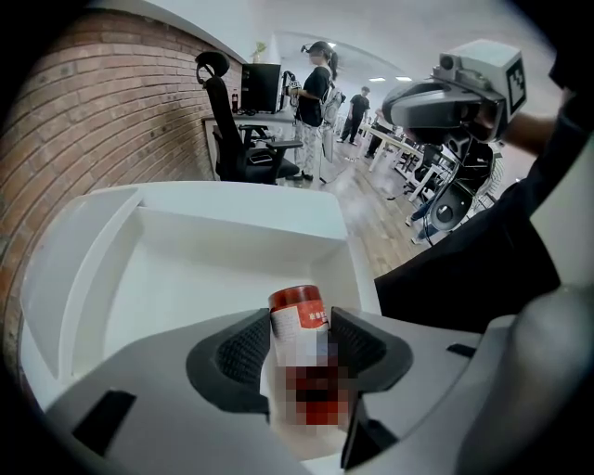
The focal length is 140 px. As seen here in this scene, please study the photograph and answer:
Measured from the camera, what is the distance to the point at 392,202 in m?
1.926

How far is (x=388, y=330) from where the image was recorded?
0.210 feet

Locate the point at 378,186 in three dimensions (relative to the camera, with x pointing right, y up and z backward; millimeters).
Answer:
(1386, 914, -2151)

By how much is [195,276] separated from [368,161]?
384.3 cm

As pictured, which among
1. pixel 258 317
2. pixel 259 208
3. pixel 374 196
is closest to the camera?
pixel 258 317

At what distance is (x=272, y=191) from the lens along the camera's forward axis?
26.4cm

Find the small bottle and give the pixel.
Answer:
(298,314)

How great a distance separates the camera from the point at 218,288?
132 millimetres

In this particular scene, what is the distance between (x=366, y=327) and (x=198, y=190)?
1.070 ft

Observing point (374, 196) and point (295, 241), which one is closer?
point (295, 241)

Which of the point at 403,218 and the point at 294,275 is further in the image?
the point at 403,218

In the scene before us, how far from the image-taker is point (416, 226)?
1.698 m

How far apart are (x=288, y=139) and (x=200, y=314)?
1.437 meters

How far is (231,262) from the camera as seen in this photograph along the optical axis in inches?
5.92

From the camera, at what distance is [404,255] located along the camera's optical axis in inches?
51.59

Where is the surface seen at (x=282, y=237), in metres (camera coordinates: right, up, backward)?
(-0.016, 0.002, -0.140)

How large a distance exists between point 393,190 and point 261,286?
289.1 cm

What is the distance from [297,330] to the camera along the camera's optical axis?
0.089 meters
